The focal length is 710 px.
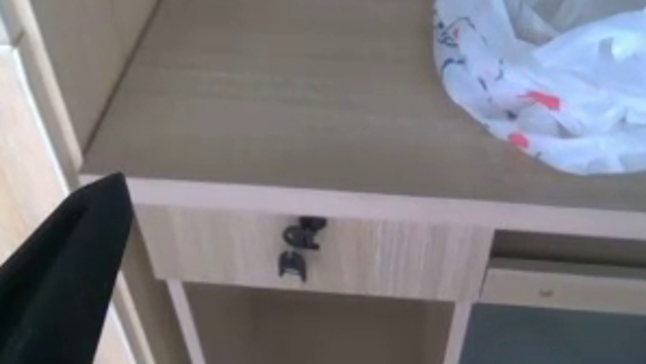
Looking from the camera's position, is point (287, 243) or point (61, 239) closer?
point (61, 239)

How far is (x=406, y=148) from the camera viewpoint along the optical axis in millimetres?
566

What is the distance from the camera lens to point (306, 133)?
0.578m

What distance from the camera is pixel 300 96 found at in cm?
61.0

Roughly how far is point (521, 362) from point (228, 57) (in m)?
0.780

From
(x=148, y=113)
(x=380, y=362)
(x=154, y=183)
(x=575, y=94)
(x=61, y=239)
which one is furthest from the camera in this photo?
(x=380, y=362)

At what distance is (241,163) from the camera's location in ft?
1.818

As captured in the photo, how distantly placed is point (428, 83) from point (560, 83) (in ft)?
0.477

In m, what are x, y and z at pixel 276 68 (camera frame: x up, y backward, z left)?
(0.098, -0.635, 0.041)

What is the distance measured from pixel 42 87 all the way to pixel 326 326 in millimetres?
695

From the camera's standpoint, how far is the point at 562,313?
1233 mm

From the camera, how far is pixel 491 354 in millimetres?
1175

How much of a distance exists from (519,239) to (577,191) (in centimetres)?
8.4

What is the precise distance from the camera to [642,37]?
469 mm

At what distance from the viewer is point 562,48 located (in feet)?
1.561

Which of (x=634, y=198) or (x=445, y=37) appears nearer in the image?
(x=634, y=198)

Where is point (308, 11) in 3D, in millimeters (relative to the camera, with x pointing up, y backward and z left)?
(160, -693, 14)

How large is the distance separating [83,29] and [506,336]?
0.893 m

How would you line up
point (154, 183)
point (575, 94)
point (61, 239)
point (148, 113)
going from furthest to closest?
point (148, 113), point (154, 183), point (575, 94), point (61, 239)

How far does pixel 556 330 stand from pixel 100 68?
915mm

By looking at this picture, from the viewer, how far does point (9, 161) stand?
54.9cm

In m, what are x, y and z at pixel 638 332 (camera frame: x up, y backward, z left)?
(-0.259, -1.204, -0.539)

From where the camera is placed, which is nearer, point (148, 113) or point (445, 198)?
point (445, 198)
